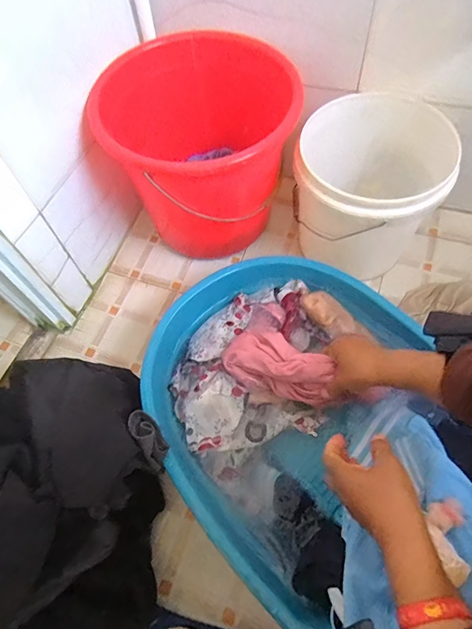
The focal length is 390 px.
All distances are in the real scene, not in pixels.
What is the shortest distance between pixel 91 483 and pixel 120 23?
2.587 ft

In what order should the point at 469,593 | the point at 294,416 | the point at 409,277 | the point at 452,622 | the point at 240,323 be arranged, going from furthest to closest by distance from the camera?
1. the point at 409,277
2. the point at 240,323
3. the point at 294,416
4. the point at 469,593
5. the point at 452,622

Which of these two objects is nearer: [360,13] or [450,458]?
[450,458]

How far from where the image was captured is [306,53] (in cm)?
71.4

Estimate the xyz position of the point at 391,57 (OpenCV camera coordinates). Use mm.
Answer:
(261, -433, 659)

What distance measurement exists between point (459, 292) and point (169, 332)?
528 mm

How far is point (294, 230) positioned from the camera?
866 millimetres

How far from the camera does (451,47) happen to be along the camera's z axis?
1.997 ft

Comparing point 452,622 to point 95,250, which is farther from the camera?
point 95,250

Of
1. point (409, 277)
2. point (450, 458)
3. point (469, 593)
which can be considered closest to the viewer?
point (469, 593)

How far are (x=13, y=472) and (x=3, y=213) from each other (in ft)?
1.193

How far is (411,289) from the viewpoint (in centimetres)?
80.3

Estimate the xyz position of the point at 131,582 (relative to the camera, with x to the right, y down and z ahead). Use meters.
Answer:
(-0.135, 0.349, 0.510)

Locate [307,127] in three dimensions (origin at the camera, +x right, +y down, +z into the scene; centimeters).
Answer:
(13.6, -35.4, 74.1)

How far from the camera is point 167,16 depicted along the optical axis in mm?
718

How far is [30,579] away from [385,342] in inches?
22.90

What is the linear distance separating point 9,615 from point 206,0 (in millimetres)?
961

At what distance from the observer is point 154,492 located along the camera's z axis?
61.5 centimetres

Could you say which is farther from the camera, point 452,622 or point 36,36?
point 36,36

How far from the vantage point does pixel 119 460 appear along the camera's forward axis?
51.9 cm

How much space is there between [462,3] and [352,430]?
63.2 centimetres

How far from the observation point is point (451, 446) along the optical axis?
51.3 centimetres

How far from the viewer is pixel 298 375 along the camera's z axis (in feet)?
1.847
